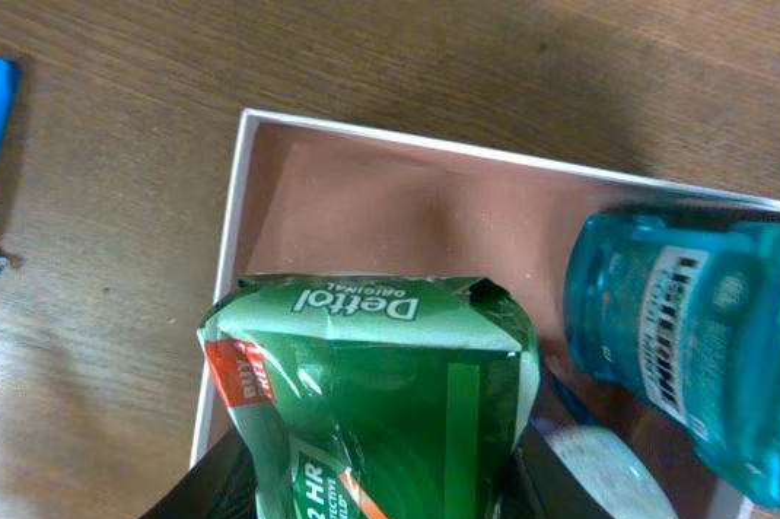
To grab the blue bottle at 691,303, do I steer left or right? right
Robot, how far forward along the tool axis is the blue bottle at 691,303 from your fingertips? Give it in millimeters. 55
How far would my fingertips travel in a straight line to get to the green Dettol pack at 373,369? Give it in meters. 0.030
